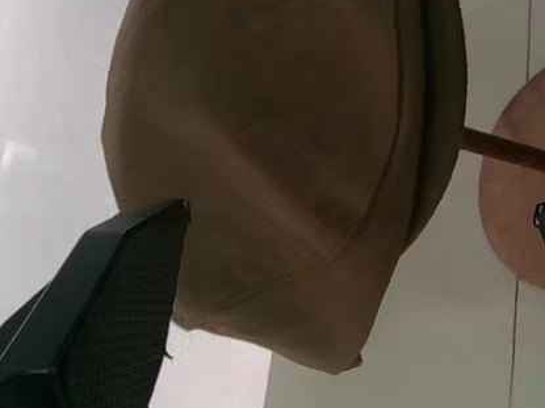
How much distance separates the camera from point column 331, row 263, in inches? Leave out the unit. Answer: 6.2
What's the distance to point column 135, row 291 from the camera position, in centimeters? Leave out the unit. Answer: 7.7
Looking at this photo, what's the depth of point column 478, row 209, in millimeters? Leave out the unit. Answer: 323
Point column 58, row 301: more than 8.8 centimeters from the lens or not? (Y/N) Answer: N
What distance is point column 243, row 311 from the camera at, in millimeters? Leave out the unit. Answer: 184
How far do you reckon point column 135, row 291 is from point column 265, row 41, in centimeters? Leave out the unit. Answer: 10.7
